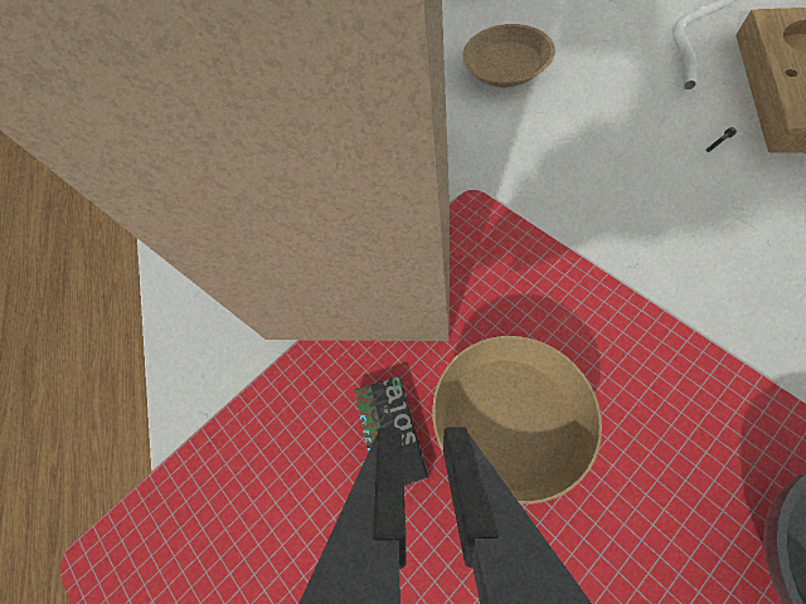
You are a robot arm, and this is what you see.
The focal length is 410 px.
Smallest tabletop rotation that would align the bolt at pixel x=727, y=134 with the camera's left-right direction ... 38°
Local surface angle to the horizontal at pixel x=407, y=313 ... 90°
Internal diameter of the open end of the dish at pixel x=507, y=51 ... 2.4 inches
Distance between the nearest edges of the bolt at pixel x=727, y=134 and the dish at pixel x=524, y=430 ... 7.0 inches
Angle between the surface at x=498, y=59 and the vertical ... 90°
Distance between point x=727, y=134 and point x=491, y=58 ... 6.7 inches
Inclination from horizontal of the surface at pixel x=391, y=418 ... 0°
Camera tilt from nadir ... 26°
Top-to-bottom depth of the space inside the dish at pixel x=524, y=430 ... 0.9 inches
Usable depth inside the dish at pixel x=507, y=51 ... 0.3 inches
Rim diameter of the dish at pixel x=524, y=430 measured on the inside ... 2.7 inches
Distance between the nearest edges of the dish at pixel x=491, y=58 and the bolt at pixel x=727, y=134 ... 4.7 inches
